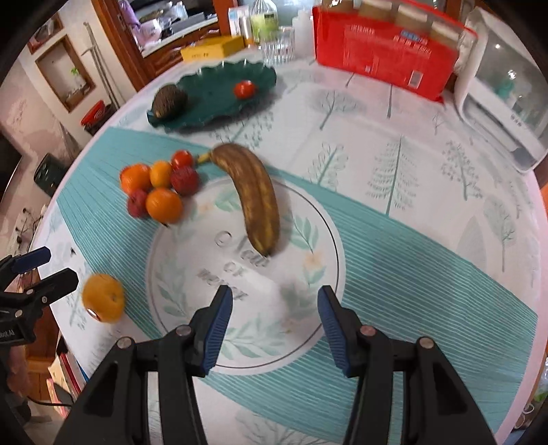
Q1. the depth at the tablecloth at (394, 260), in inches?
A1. 7.0 inches from the camera.

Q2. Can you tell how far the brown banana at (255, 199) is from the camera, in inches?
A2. Looks like 7.1 inches.

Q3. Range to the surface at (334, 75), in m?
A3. 0.314 metres or so.

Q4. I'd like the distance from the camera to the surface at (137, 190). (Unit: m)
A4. The surface at (137, 190) sits about 0.206 metres away.

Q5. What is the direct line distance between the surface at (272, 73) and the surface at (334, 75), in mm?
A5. They're about 130 millimetres apart.

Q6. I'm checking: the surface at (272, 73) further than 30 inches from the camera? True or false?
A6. False.

